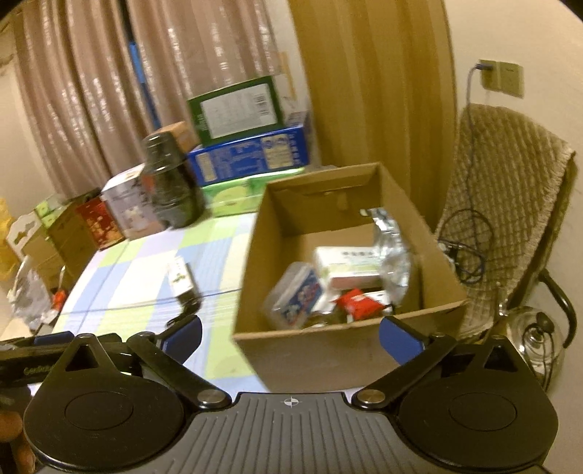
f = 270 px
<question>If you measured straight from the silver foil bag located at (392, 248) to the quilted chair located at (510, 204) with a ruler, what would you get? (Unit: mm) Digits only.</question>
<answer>454</answer>
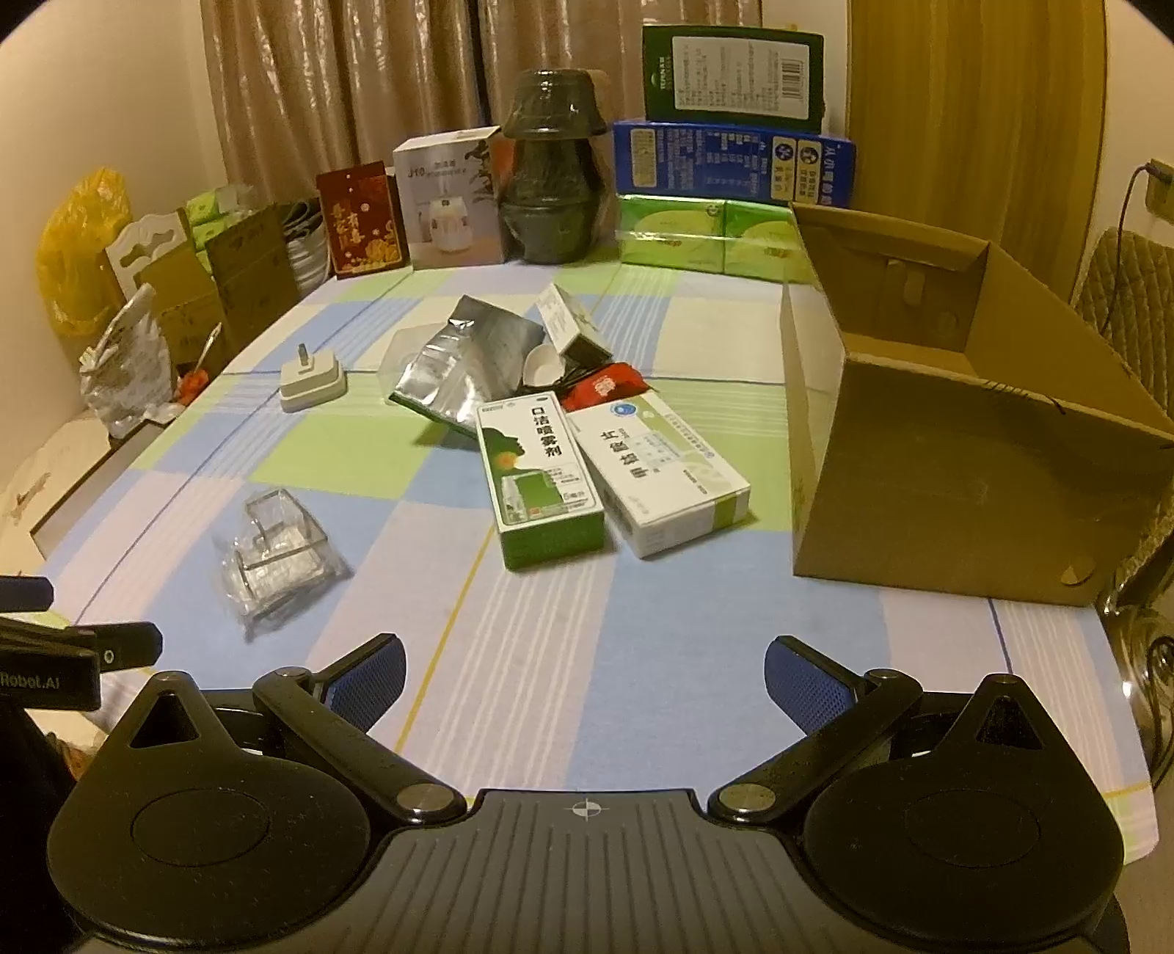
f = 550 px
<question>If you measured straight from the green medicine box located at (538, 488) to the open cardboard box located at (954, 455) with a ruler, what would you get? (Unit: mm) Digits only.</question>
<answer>204</answer>
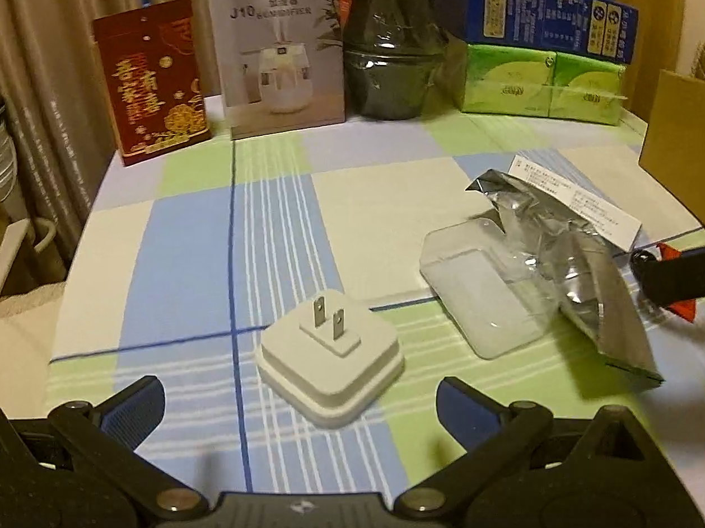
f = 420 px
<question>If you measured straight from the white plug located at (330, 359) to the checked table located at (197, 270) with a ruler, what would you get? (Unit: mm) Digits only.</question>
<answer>131</answer>
